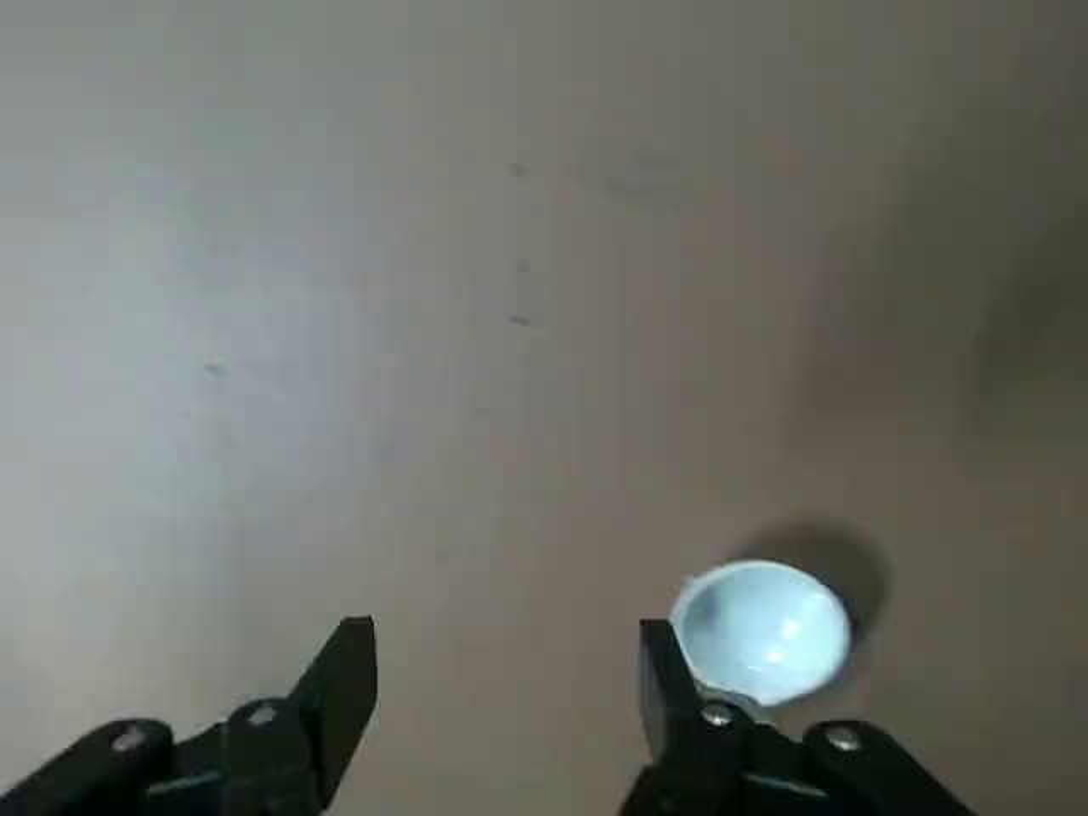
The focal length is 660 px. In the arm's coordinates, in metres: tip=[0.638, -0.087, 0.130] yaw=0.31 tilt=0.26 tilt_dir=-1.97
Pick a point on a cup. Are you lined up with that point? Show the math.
Cup: at (765, 631)
Going straight down, the gripper lands at: (578, 451)
Gap right in the picture ≈ 0.080 m
Gap up in the picture ≈ -0.072 m
Picture right, in the arm's axes = (cos(yaw), sin(yaw)) = (cos(0.31), sin(0.31)) = (0.952, 0.305)
Picture up, in the arm's axes = (-sin(yaw), cos(yaw)) = (-0.305, 0.952)
Move = gap right × picture right + gap up × picture up = 0.080 × (0.952, 0.305) + (-0.072) × (-0.305, 0.952) = (0.098, -0.044) m
Goal = tip + move = (0.638, -0.087) + (0.098, -0.044) = (0.736, -0.131) m
Length of the move = √(0.098² + (-0.044)²) = 0.107 m
Lined up (within 0.02 m)? 0.107 ≥ 0.02, so no
